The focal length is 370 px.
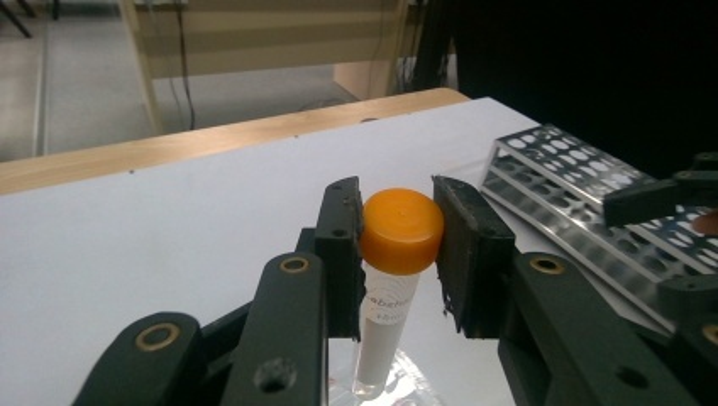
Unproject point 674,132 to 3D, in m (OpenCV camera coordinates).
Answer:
(0.768, -0.172, 0.887)

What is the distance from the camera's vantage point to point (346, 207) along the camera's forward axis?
93 mm

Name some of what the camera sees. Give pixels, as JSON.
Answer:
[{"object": "orange-capped clear plastic tube", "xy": [398, 254]}]

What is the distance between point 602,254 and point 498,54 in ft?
3.96

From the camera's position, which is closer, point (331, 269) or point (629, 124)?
point (331, 269)

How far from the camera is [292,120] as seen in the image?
1.866ft

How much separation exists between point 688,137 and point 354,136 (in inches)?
33.97

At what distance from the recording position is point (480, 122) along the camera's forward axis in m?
0.60

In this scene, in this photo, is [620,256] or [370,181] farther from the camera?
[370,181]

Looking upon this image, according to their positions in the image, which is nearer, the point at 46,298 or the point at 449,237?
the point at 449,237

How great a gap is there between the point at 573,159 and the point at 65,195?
514mm

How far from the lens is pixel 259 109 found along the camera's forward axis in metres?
1.99

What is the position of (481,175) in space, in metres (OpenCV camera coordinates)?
(0.143, -0.033, 0.427)

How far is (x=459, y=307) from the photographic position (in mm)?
86

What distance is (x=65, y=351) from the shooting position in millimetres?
245

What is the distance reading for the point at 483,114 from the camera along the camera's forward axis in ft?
2.06

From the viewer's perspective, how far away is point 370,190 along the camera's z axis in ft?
1.39

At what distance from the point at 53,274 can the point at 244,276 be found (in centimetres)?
14.8
